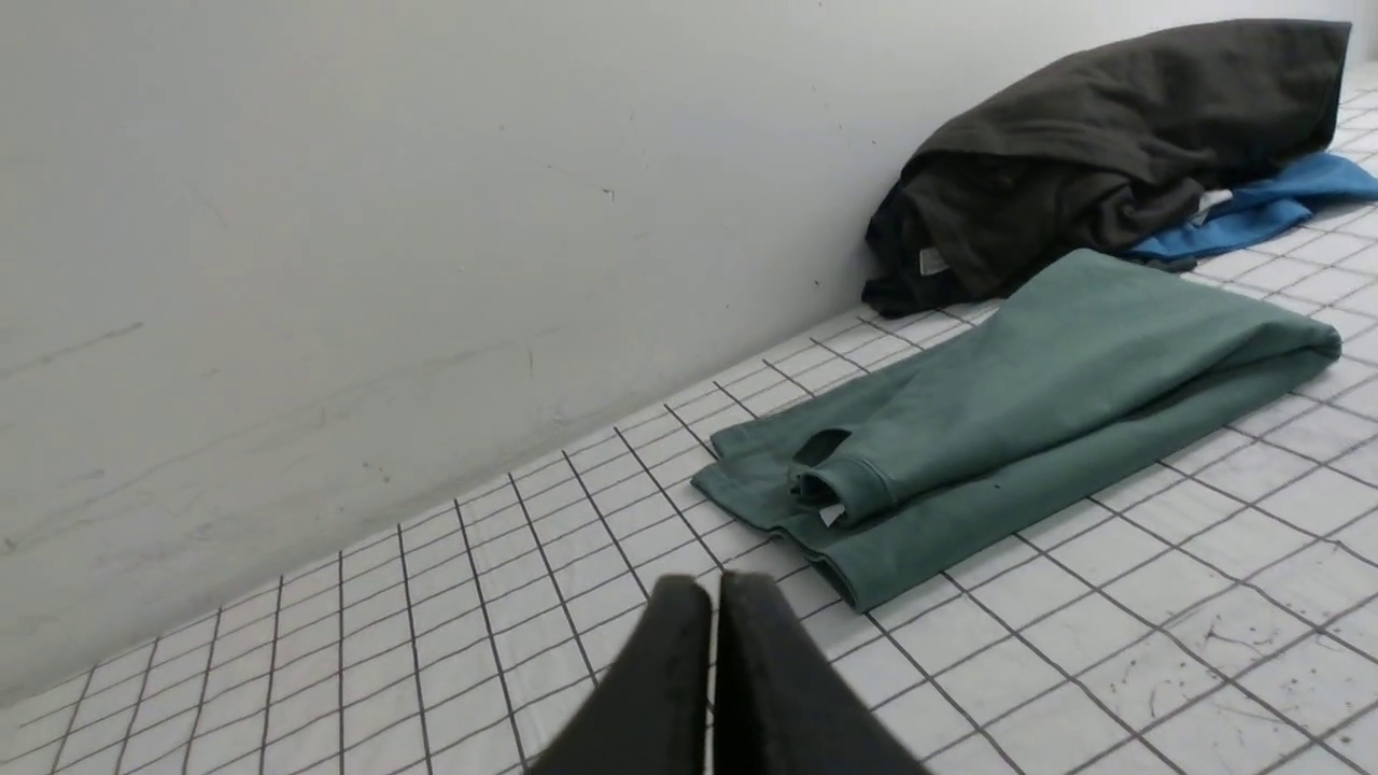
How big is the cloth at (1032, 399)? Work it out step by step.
True size ≈ 31.1 cm
Opposite edges: (773, 531), (1238, 295)
Size in pixels = √((1238 − 773)² + (531 − 295)²) = 521 px
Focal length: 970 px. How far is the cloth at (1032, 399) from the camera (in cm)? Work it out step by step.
Depth = focal length × true size / size in pixels = 970 × 31.1 / 521 = 57.9 cm
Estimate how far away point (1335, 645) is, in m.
0.405
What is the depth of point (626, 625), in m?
0.574
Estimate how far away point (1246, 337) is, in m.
0.547
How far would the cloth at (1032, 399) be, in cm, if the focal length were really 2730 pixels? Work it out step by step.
Depth = focal length × true size / size in pixels = 2730 × 31.1 / 521 = 163.0 cm
